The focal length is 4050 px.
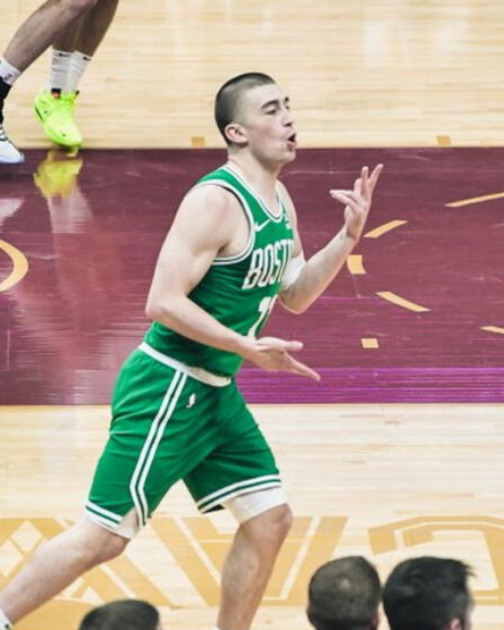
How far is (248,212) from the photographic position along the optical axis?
10096 millimetres

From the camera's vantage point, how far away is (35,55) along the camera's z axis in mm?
18492

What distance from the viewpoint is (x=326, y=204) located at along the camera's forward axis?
17.8 m

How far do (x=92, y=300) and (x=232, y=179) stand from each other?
567cm

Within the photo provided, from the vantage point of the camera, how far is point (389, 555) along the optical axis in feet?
37.9

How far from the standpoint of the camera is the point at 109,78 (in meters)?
22.0

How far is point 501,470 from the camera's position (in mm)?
12764

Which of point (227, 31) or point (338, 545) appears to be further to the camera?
point (227, 31)

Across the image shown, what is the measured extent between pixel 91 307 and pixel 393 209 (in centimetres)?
249

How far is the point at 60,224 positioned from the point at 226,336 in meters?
7.89

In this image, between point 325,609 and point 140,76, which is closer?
point 325,609

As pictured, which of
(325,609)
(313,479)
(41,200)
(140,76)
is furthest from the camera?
(140,76)

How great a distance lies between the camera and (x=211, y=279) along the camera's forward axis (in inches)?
398

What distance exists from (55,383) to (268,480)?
4.22 meters

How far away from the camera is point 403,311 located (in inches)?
609

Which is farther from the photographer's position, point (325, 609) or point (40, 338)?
point (40, 338)

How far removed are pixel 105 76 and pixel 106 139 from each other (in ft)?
7.03

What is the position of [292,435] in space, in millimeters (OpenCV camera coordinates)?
(133, 397, 13373)

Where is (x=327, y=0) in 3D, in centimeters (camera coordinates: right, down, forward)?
(46, -193, 2484)

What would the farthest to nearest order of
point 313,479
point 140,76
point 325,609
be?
point 140,76
point 313,479
point 325,609

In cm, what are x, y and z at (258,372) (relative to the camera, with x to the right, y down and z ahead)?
(2, 21, 1457)

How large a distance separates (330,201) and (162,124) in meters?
2.62

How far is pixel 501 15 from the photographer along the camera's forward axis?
24033 mm
